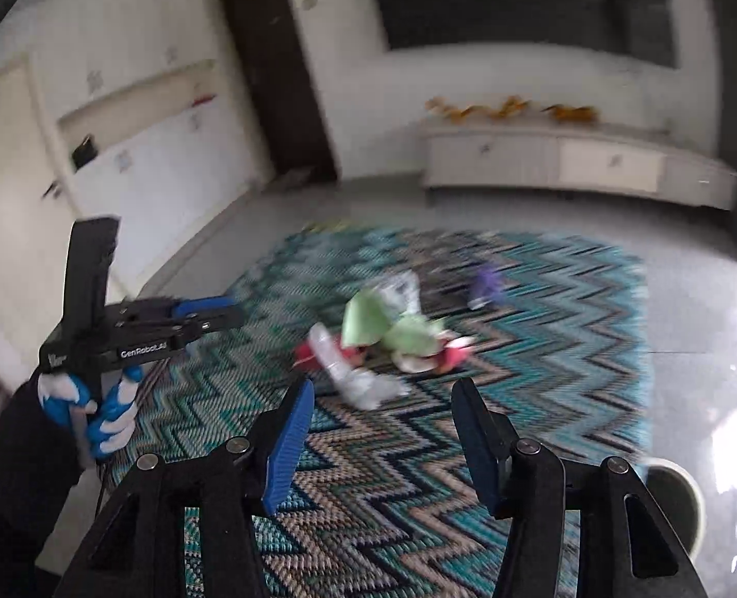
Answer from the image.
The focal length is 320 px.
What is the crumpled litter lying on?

The crumpled litter is lying on the patterned rug.

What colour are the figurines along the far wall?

They are orange-yellow.

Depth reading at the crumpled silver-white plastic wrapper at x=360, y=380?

0.272 meters.

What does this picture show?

A slightly blurry view of a room where a gripper faces a zigzag-patterned rug with crumpled litter on it, while a gloved hand holds another gripper at the left.

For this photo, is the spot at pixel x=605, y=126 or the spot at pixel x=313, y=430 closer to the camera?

The spot at pixel x=313, y=430.

